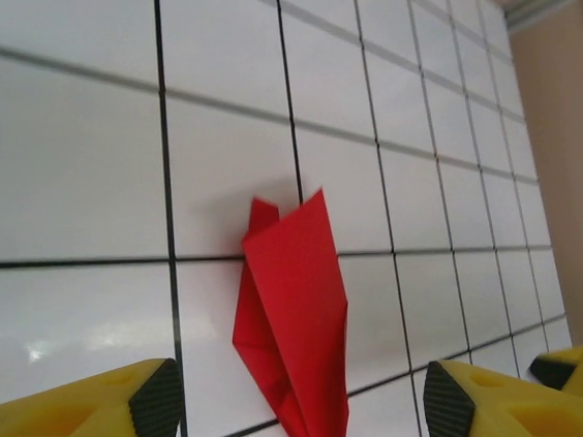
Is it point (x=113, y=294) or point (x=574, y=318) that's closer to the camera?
point (x=113, y=294)
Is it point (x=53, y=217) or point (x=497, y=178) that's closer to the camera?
point (x=53, y=217)
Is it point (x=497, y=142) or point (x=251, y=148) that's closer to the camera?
point (x=251, y=148)
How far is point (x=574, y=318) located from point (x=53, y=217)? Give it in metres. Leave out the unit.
0.744
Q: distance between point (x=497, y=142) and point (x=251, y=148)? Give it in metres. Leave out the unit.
0.415
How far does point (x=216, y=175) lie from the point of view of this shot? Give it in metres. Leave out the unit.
0.254
